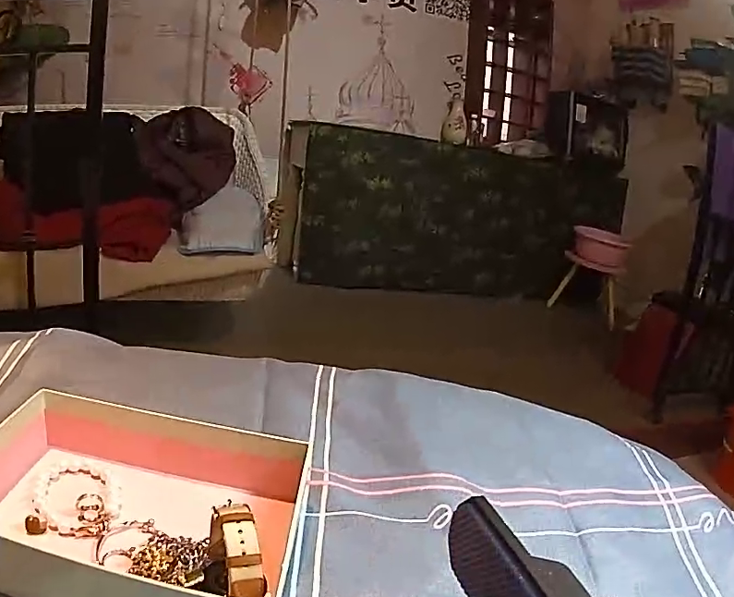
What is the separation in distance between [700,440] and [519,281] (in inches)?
53.48

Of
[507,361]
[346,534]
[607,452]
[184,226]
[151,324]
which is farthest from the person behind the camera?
[507,361]

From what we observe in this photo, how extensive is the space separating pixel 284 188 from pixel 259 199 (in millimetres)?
954

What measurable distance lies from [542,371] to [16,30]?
104.31 inches

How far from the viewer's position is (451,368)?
2.011 m

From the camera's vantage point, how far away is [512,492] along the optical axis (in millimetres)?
420

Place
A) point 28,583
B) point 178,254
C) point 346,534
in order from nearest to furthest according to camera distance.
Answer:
1. point 28,583
2. point 346,534
3. point 178,254

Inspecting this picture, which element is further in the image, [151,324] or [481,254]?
[481,254]

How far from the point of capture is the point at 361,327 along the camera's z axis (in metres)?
2.241

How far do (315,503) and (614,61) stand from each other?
345.5 centimetres

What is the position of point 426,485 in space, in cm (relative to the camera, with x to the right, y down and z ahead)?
(4.8, 13.5, 40.4)

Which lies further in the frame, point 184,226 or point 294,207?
point 294,207

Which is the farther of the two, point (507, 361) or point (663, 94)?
point (663, 94)

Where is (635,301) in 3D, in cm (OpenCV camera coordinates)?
(154.9, -0.7, 298.5)

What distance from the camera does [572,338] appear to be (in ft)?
8.342

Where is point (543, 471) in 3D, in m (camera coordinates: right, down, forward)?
(0.155, 0.140, 0.451)

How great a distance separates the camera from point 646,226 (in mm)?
2976

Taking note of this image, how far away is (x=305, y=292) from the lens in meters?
2.561

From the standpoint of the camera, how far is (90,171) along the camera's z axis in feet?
3.109

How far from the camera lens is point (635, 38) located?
288.5 cm

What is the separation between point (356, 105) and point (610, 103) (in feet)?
5.117

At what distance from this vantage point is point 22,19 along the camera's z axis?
204.3cm

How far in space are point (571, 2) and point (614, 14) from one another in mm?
288
